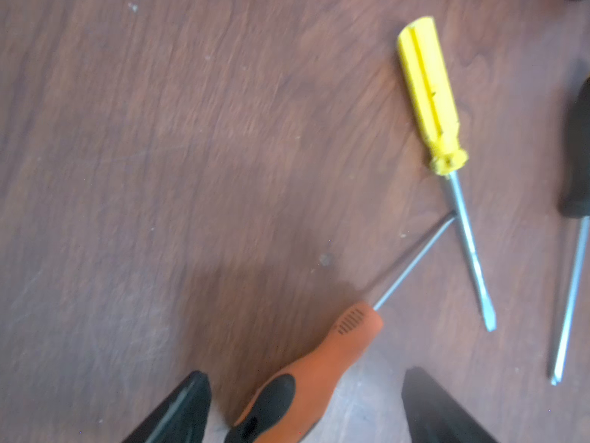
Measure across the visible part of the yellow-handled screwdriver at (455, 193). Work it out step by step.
Physical span ~ 16.3 cm
Endpoints: (412, 22), (490, 331)
Apparent span = sqrt((490 - 412)**2 + (331 - 22)**2) = 319 px
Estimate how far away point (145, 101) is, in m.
0.106
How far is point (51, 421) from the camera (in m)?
0.099
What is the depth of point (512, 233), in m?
0.158
